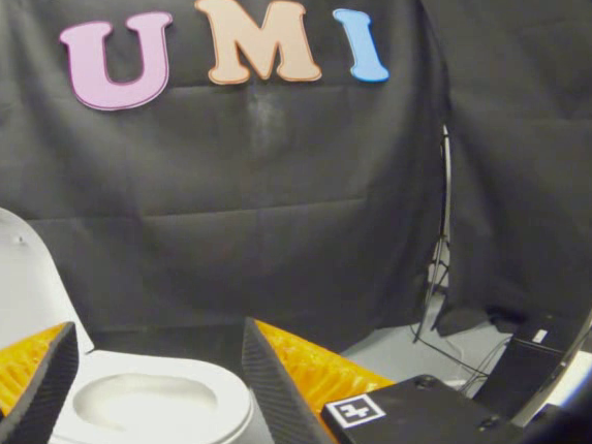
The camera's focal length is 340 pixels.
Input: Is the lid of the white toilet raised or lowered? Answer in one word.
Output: Raised
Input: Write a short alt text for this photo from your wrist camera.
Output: White toilet before a black curtain
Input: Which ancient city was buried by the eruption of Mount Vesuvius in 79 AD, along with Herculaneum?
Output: Pompeii was buried by that eruption.
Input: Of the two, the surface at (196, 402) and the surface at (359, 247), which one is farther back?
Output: the surface at (359, 247)
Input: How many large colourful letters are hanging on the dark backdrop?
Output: There are three large letters on the backdrop.
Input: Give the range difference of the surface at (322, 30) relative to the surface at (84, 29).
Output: Around 24.7 centimeters deeper.
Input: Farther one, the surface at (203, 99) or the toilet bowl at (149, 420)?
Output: The surface at (203, 99) is the farther one.
